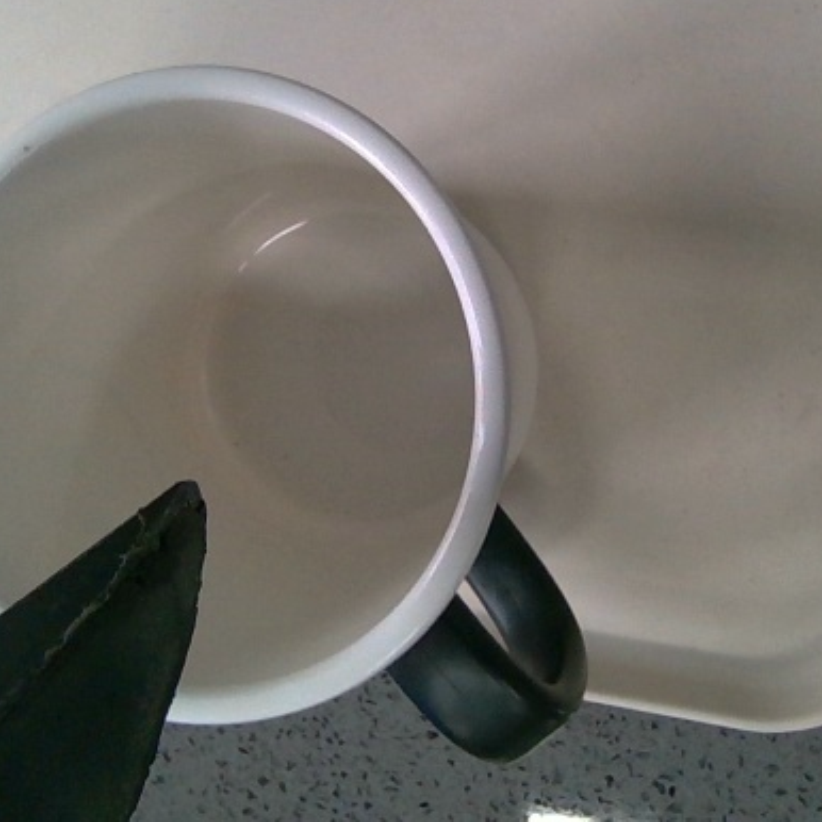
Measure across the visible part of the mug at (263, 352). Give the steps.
Real size ≈ 9.0 cm
Edges: (218, 723), (296, 83)
Size in pixels = √((296 − 218)² + (723 − 83)²) = 645 px
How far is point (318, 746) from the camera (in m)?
0.20
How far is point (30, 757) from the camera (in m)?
0.07
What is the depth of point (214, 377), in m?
0.21
